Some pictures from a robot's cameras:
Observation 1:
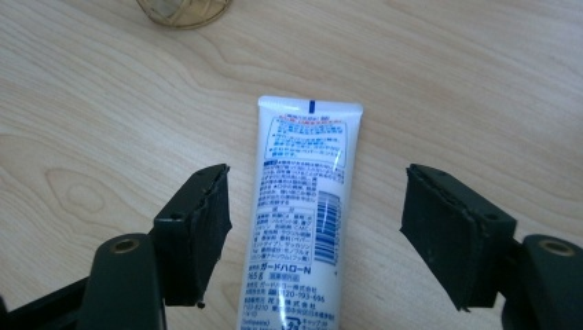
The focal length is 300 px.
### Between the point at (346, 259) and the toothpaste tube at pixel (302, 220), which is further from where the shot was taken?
The point at (346, 259) is farther.

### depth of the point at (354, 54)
It's roughly 203 millimeters from the lens.

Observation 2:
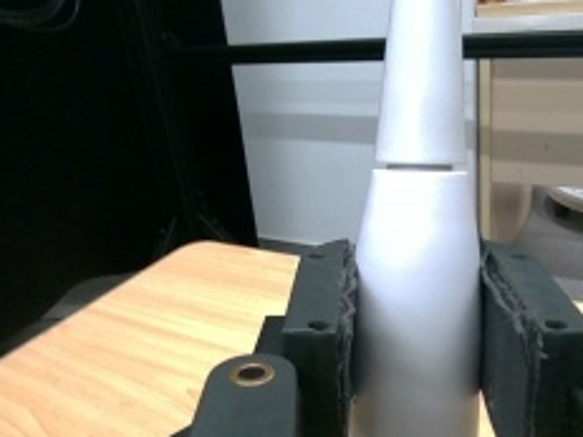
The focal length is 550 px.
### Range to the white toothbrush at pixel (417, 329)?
That's 90 millimeters.

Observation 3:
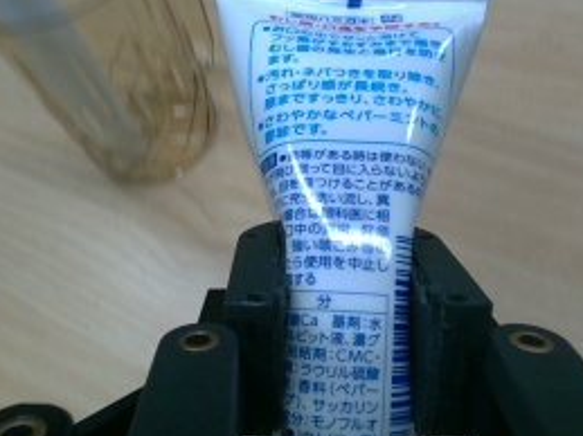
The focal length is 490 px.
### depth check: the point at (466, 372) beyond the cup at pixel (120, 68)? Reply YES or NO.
NO

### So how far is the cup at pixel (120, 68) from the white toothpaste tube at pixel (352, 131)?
Estimated: 146 millimeters.

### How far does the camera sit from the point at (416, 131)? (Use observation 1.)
178 millimeters, roughly.

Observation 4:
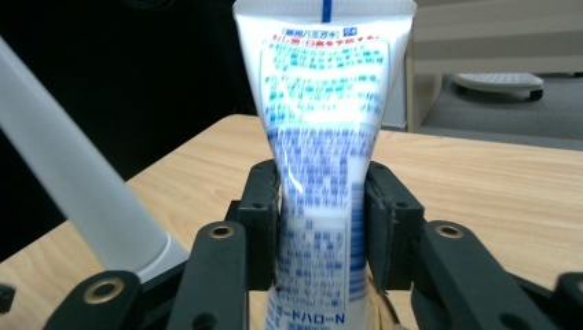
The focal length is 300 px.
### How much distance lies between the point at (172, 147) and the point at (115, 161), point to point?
Best guess: 240 millimeters.

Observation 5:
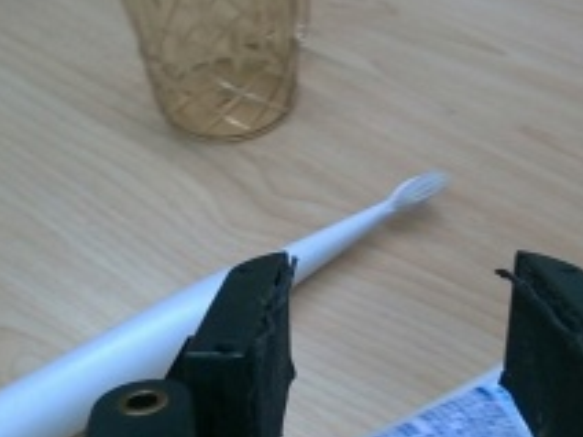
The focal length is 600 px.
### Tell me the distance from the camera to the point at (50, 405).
Somewhere near 195 millimeters.

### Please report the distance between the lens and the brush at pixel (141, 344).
207 millimeters.

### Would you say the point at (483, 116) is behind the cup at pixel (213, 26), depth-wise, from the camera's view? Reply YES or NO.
YES

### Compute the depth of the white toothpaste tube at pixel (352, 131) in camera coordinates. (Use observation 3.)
Roughly 90 millimeters.

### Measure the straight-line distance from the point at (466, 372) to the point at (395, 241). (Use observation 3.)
Somewhere around 24 millimeters.

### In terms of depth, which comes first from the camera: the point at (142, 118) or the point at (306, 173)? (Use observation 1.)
It's the point at (306, 173).

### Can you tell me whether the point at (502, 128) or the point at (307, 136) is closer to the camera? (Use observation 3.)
Closer: the point at (307, 136)

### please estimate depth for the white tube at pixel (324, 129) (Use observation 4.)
86 millimeters, roughly.

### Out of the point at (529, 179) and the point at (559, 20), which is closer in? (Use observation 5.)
The point at (529, 179) sits closer.

